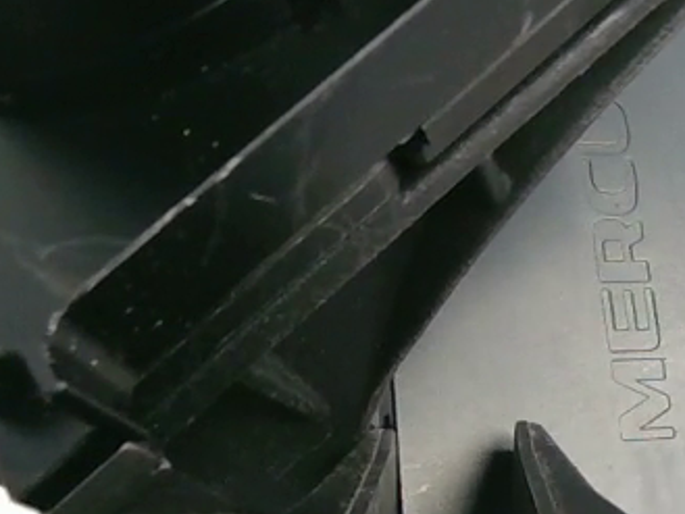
If I'm looking through this camera, how far away is the spot at pixel <115, 159>? Roughly is fine.
Answer: 3 in
If I'm looking through this camera, how far away is the spot at pixel <521, 32>? Roughly is fine.
Answer: 3 in
If I'm looking through this camera, how far away is the spot at pixel <23, 53>? Roughly is fine.
Answer: 3 in
